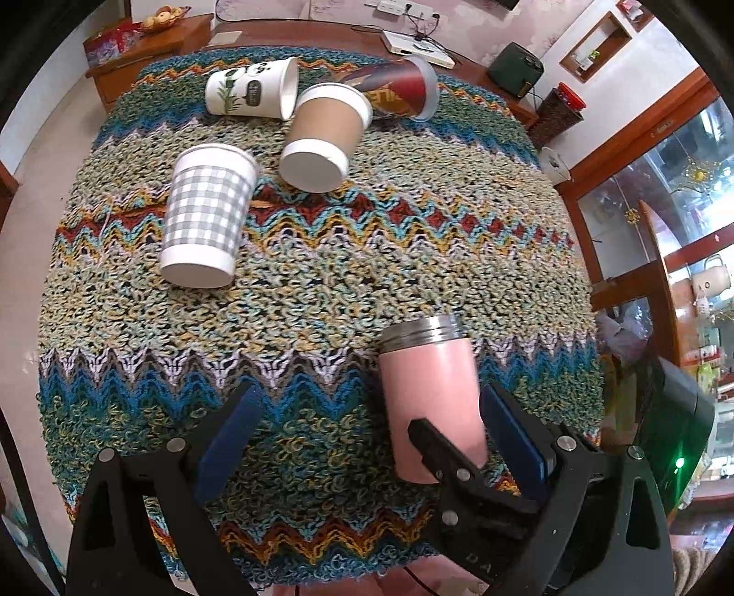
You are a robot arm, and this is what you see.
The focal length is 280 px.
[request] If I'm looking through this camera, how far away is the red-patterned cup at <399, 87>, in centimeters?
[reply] 22 centimeters
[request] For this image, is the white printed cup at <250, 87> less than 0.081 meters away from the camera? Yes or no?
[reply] no
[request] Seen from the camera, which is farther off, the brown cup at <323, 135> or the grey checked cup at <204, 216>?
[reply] the brown cup
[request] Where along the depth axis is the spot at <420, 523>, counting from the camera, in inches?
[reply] 7 inches
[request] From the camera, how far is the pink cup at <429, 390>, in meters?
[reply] 0.16 meters
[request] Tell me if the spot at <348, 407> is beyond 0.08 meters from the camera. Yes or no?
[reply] yes
